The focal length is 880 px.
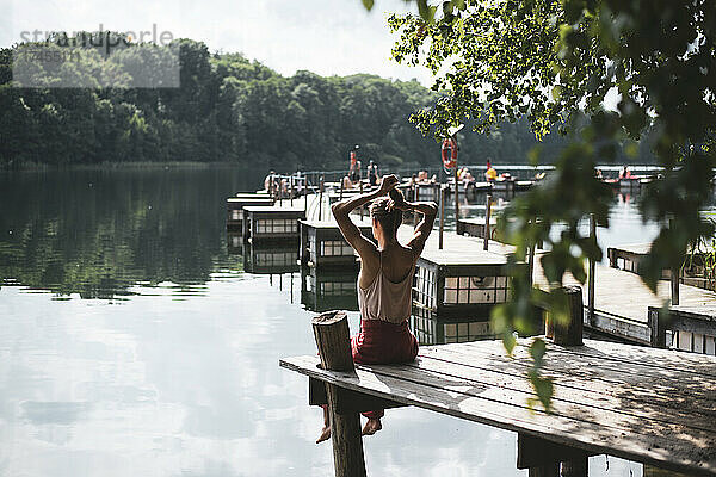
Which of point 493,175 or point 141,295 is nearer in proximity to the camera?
point 141,295

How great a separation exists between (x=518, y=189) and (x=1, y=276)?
3592 centimetres

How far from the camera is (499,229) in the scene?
1571 mm

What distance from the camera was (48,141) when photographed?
74.8 m

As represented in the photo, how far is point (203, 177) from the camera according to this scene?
2699 inches

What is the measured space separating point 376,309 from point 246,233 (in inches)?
724

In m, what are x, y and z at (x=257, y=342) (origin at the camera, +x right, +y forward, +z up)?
(-1.33, 11.61, -1.38)

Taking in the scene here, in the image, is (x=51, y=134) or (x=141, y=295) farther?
(x=51, y=134)

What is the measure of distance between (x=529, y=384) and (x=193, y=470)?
3.43 m

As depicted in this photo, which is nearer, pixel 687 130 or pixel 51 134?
pixel 687 130

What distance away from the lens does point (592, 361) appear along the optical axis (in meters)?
5.10

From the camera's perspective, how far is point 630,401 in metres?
4.20

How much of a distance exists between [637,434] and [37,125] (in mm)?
75693

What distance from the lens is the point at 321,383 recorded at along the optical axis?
5.06 m

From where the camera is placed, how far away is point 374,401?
15.6 ft

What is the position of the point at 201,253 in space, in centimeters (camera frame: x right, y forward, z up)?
(-376, 2109, -36)

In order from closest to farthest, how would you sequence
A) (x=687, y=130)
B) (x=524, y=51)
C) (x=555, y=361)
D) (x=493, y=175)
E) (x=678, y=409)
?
(x=687, y=130) → (x=678, y=409) → (x=555, y=361) → (x=524, y=51) → (x=493, y=175)

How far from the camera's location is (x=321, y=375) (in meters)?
4.70

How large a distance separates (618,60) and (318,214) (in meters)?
22.2

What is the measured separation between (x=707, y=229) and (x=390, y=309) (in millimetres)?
3623

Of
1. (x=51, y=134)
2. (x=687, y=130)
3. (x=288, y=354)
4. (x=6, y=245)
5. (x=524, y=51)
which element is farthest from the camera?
(x=51, y=134)

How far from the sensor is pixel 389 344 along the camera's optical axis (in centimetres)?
506

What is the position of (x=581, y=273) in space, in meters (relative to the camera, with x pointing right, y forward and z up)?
(0.41, 1.63, -0.06)
